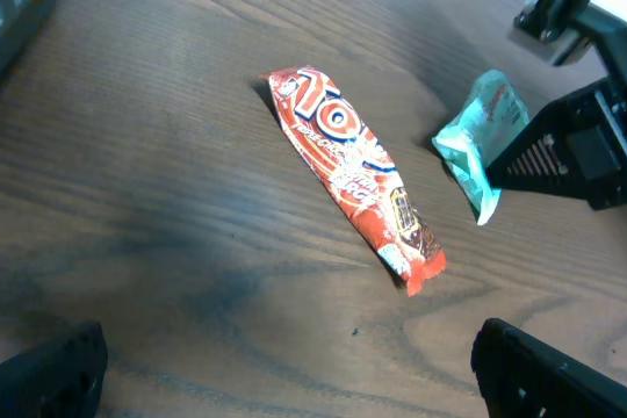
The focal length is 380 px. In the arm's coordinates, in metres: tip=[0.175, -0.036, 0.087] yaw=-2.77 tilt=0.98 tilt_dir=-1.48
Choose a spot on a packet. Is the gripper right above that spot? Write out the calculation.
Packet: at (478, 137)
Spot straight below the gripper: (197, 367)
Offset right in the image: about 0.187 m
Offset up in the image: about 0.164 m
Image right, in the arm's axes = (cos(yaw), sin(yaw)) = (cos(-2.77), sin(-2.77)) = (-0.932, -0.363)
Image up, in the arm's axes = (-sin(yaw), cos(yaw)) = (0.363, -0.932)
Move = offset right * image right + offset up * image up = 0.187 * (-0.932, -0.363) + 0.164 * (0.363, -0.932) = (-0.115, -0.221) m
Goal = tip + move = (0.175, -0.036) + (-0.115, -0.221) = (0.060, -0.257) m
Distance to move = sqrt((-0.115)^2 + (-0.221)^2) = 0.249 m
Lined up (within 0.02 m)? 0.249 >= 0.02, so no
